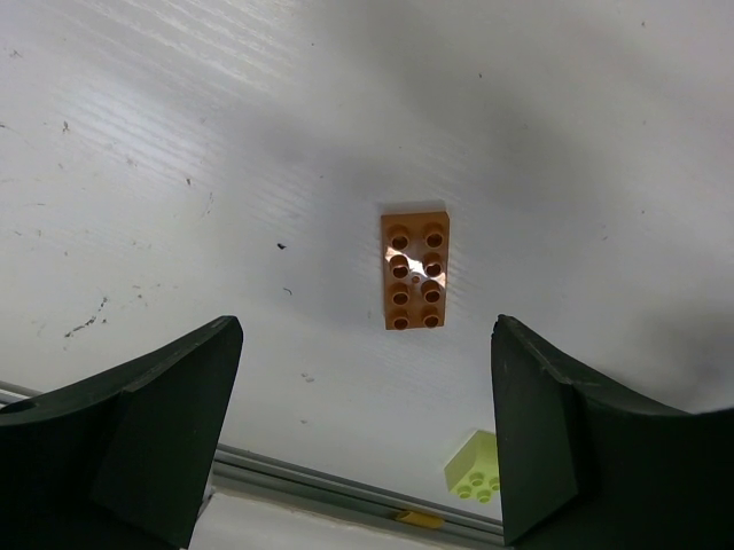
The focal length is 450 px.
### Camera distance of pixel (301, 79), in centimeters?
Pixel (301, 79) is at a depth of 17.8 centimeters.

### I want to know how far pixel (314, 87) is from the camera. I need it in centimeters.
Pixel (314, 87) is at a depth of 18.0 centimeters.

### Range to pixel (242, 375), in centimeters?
Measured from the camera, pixel (242, 375) is 26.6 centimeters away.

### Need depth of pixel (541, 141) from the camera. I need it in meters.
Pixel (541, 141) is at a depth of 0.196 meters.

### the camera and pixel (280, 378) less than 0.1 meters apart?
nope

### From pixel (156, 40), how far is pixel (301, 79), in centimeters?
The actual distance between pixel (156, 40) and pixel (301, 79) is close to 5.5 centimeters.

